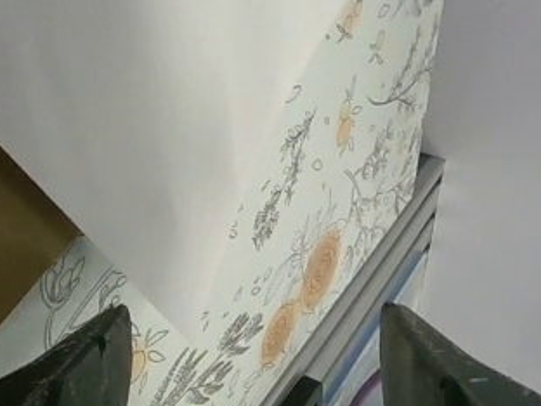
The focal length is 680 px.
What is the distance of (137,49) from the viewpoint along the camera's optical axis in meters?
0.147

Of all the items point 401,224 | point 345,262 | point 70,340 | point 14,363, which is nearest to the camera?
point 70,340

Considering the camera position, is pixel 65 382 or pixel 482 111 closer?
pixel 65 382

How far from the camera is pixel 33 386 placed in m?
0.097

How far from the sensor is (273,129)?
22.1cm

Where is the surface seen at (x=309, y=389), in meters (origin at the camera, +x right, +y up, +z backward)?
(0.019, -0.090, -0.324)

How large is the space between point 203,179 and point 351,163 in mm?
125

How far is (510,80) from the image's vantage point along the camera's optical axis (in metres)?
0.425

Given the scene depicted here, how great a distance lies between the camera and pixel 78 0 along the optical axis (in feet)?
0.419

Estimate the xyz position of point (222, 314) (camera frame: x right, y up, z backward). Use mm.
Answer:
(-16, -38, -228)

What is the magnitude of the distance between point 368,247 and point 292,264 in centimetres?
10.8

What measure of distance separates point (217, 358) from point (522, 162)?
0.293 meters

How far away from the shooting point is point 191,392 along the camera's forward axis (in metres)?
0.224

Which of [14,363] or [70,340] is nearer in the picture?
[70,340]

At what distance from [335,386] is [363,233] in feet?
0.321

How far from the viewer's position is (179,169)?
17.6 centimetres

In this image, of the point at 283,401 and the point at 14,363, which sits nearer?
the point at 14,363

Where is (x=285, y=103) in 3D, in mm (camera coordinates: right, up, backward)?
(5, 32, -224)

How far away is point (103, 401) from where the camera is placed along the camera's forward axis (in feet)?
0.394

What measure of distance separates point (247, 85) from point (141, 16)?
0.178 feet

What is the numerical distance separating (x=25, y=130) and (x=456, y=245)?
1.411 ft

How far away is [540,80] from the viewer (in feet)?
1.364

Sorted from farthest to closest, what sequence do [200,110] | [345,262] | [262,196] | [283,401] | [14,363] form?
[345,262]
[283,401]
[262,196]
[200,110]
[14,363]
